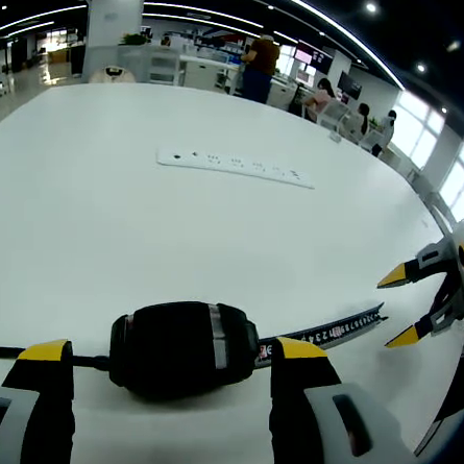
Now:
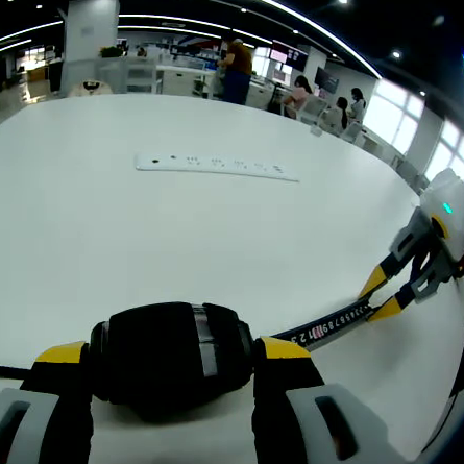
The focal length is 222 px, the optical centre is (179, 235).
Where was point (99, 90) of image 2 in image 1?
[121, 77]
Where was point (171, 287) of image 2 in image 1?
[184, 284]
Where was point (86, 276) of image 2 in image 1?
[103, 268]
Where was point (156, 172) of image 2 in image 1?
[175, 168]
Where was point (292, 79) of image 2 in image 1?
[315, 81]
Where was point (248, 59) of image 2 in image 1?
[272, 58]
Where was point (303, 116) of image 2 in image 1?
[324, 119]
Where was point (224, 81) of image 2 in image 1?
[245, 78]
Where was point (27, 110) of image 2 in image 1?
[46, 94]
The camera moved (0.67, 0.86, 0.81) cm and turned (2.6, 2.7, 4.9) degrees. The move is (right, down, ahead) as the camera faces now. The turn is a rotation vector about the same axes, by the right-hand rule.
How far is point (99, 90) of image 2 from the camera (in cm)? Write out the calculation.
Match in image 1: (121, 77)
Lens distortion: too large to triangulate
Depth ≈ 105.8 cm
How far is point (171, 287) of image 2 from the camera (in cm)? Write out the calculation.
Match in image 1: (184, 284)
Lens distortion: small
Without the rotation = (184, 284) rotated by (-2.6, -2.7, -4.9) degrees = (178, 294)
Parallax in x = 178 - 171 = 7 px, too small to triangulate
Depth ≈ 18.6 cm
